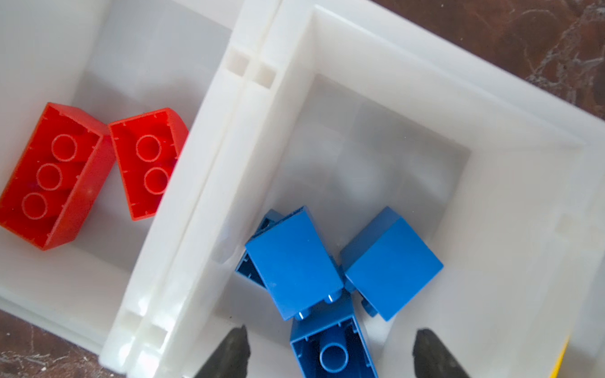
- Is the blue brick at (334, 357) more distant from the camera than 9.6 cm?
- Yes
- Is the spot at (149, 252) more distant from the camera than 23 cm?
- No
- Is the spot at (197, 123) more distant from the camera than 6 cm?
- Yes
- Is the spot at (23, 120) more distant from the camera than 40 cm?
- No
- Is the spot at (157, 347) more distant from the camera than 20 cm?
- No
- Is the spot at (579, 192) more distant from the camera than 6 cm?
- Yes
